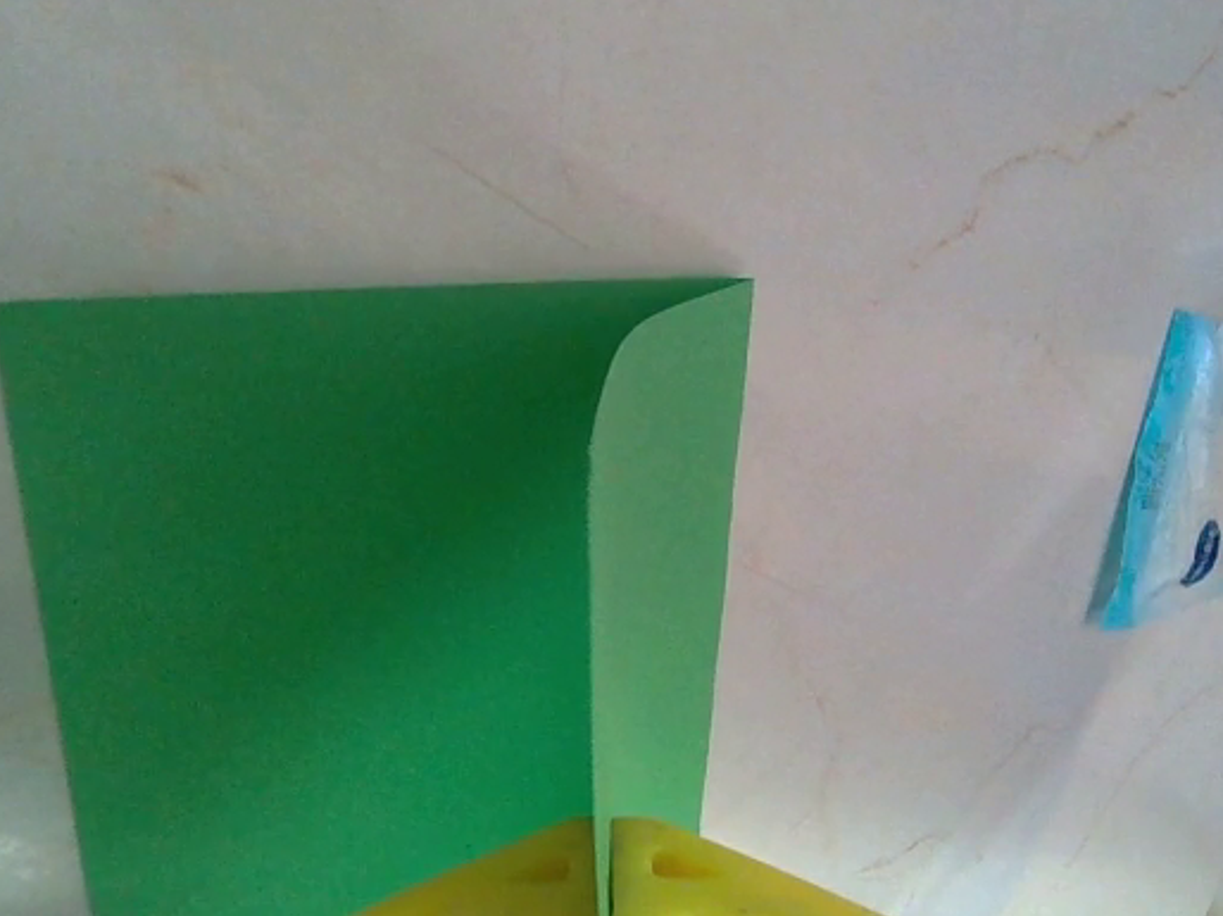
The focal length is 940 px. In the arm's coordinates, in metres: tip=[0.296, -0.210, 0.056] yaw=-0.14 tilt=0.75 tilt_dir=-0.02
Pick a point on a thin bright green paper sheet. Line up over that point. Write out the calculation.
Thin bright green paper sheet: pixel (312, 641)
Where the gripper would land: (413, 721)
Gap right in the image ≈ -0.011 m
Gap up in the image ≈ 0.016 m
Image right, in the arm's axes = (cos(yaw), sin(yaw)) = (cos(-0.14), sin(-0.14)) = (0.990, -0.140)
Image up, in the arm's axes = (-sin(yaw), cos(yaw)) = (0.140, 0.990)
Move = gap right × image right + gap up × image up = -0.011 × (0.990, -0.140) + 0.016 × (0.140, 0.990) = (-0.009, 0.017) m
Goal = tip + move = (0.296, -0.210) + (-0.009, 0.017) = (0.287, -0.193) m
Distance to move = √((-0.009)² + 0.017²) = 0.019 m
Lined up before the move (within 0.02 m)? 0.019 < 0.02, so yes
